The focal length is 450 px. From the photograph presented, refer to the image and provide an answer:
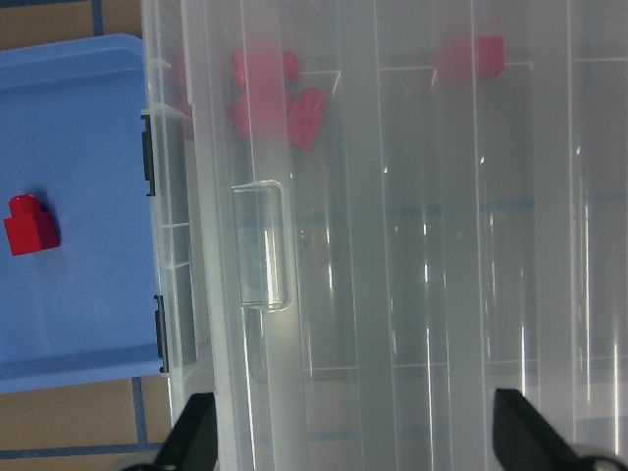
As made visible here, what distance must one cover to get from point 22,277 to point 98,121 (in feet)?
0.601

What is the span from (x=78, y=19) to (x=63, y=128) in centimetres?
10.9

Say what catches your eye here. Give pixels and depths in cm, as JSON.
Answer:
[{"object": "tray", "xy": [79, 305], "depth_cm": 47.8}]

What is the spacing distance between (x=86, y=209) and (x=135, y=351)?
0.156m

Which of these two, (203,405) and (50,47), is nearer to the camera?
(203,405)

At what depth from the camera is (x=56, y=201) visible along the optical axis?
469mm

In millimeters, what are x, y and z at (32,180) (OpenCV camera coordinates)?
(-292, -59, 467)

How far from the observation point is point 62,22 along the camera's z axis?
0.453 metres

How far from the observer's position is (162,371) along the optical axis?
309 millimetres

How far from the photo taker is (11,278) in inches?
18.78

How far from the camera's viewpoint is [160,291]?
302mm

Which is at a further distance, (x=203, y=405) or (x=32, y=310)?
(x=32, y=310)

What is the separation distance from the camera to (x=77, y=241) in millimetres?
472

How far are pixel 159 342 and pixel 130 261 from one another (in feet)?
0.627

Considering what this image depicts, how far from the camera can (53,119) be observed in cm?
46.0

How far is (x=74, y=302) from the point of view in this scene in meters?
0.478

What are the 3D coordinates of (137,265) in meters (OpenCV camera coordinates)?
(-0.185, 0.029, 0.472)
